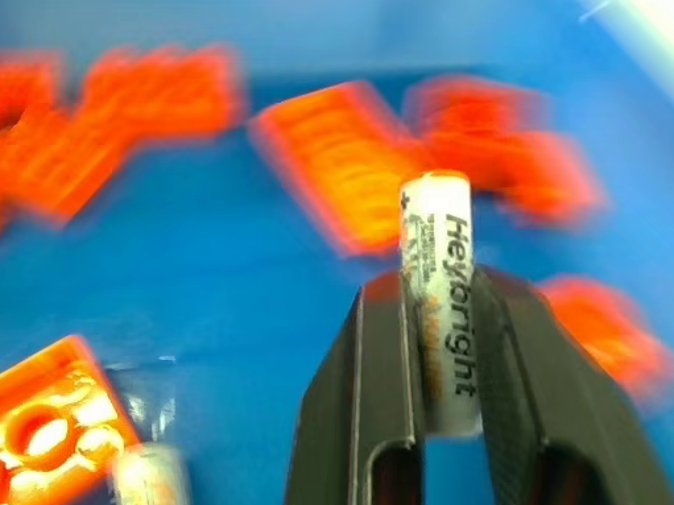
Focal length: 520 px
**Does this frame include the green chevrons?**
No

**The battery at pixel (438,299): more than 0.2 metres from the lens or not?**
No

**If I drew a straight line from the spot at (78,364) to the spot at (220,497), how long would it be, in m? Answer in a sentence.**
I get 0.046 metres.

